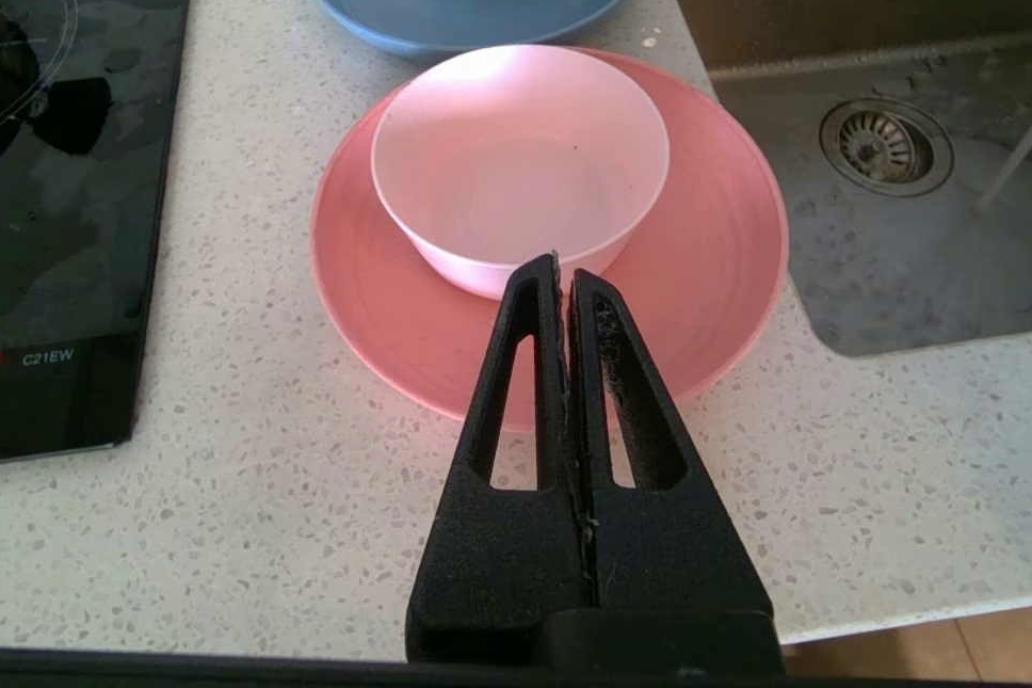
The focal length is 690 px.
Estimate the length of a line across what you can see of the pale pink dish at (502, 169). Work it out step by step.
True span ≈ 11.5 cm
Opposite edges: (379, 200), (666, 130)
Span in the image = sqrt((666 - 379)^2 + (200 - 130)^2) = 295 px
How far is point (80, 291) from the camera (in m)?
0.287
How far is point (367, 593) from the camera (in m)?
0.234
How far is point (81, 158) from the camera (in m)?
0.323
